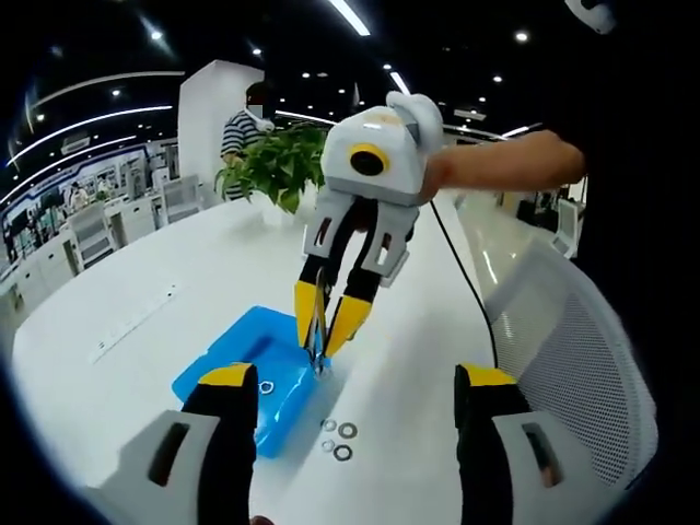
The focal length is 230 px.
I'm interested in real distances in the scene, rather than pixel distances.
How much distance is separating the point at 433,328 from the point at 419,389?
12.0 centimetres

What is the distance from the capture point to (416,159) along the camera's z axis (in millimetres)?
138

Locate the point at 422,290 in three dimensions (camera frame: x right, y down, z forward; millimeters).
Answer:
(131, 52, 434)

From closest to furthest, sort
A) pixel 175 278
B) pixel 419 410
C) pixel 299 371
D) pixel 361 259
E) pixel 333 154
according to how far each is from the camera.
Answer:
pixel 333 154
pixel 361 259
pixel 419 410
pixel 299 371
pixel 175 278

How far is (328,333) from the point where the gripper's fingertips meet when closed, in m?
0.047

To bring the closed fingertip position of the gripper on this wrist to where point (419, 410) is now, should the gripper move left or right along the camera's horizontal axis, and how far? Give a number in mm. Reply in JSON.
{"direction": "right", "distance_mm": 68}

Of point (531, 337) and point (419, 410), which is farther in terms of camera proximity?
point (531, 337)

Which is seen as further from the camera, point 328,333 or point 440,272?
point 440,272

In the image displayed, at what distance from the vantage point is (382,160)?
13.5cm

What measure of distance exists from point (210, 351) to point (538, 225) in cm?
525.5

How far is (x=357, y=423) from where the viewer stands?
20.0 centimetres

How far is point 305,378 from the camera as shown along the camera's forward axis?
20.5cm

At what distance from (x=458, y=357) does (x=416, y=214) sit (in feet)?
0.730

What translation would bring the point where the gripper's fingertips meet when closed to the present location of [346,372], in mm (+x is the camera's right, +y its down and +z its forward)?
(-15, 77, 149)

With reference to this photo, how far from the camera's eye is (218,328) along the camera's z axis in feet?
1.015

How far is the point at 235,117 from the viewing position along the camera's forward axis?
3.841 ft

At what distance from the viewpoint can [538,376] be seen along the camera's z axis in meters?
0.206

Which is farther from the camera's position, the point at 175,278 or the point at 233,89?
the point at 233,89

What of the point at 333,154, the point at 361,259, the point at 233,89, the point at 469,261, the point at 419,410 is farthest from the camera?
the point at 233,89

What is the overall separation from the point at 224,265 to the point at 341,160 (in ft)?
1.523

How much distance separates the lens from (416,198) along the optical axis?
0.167 metres

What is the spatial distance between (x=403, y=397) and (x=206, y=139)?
3400 mm

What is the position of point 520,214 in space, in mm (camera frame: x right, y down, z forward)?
(3522, -1038, 3957)

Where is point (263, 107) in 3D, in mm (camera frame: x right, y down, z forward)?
(-642, -1085, 1251)

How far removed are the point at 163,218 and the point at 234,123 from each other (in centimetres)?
140.7

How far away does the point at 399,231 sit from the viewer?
0.174 metres

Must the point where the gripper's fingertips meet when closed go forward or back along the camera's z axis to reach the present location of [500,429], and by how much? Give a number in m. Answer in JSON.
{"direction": "back", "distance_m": 0.067}
